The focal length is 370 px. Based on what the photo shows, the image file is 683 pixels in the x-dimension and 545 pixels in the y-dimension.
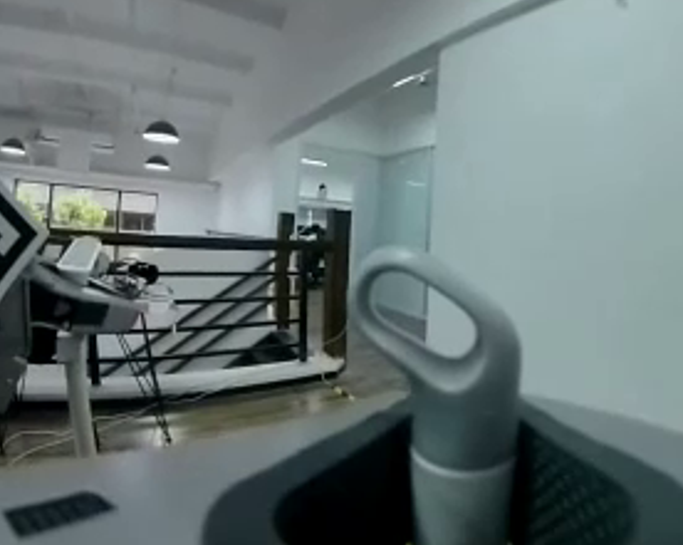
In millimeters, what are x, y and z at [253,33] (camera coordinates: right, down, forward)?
(-1282, -2916, 4308)

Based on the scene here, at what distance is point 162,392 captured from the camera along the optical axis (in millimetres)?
2325

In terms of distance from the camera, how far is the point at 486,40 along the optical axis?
1.42 m

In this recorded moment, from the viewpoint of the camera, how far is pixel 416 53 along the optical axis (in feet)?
5.94

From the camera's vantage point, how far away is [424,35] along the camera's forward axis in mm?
1743

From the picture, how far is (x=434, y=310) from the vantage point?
1.80m

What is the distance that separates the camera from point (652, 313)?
2.882ft

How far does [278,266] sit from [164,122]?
266.2 centimetres

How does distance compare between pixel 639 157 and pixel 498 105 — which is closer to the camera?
pixel 639 157

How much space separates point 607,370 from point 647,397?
0.521 feet

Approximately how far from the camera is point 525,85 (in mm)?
1245

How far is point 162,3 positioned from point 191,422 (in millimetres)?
4278

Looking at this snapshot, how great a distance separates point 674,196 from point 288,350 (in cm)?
311.4

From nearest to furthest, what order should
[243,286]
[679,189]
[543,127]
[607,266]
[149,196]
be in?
[679,189] < [607,266] < [543,127] < [243,286] < [149,196]

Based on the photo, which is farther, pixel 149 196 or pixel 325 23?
pixel 149 196

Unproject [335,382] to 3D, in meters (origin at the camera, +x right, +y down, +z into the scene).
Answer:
(-0.061, 0.791, 2.781)

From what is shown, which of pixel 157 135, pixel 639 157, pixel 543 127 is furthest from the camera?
pixel 157 135

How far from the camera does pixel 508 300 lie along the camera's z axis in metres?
1.40

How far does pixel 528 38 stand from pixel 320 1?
107.12 inches

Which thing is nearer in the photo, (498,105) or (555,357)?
(555,357)

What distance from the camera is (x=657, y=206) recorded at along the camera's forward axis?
837 mm

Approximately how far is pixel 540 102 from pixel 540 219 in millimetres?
470

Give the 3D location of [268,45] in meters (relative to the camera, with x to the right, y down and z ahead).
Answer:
(-1.131, -2.923, 4.589)
